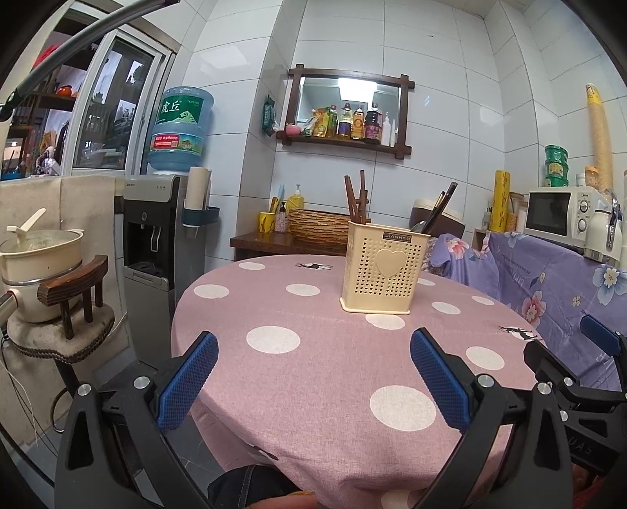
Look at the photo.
Query: From the camera, how far is pixel x=493, y=259?
Result: I'd estimate 97.0 cm.
Query: For pixel x=119, y=247 and pixel x=352, y=217, whose distance to the camera is larger?
Result: Pixel x=119, y=247 is more distant.
Query: How far is pixel x=493, y=259 away from pixel x=426, y=120?
Result: Looks like 89.1 cm.
